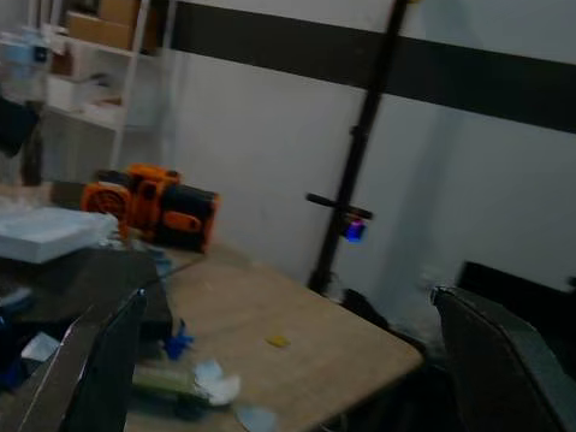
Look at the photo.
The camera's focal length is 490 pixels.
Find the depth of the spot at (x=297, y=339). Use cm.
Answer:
roughly 52.0 centimeters
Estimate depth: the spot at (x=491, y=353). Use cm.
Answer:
roughly 8.7 centimeters
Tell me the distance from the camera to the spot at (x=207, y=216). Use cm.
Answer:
roughly 66.2 centimeters
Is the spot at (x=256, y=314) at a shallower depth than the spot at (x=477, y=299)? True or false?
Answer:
false
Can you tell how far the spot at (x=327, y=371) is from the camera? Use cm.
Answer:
roughly 47.3 centimeters
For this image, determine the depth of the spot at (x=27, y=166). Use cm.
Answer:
roughly 60.9 centimeters
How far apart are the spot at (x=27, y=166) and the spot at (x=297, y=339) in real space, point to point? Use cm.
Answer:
roughly 40.7 centimeters
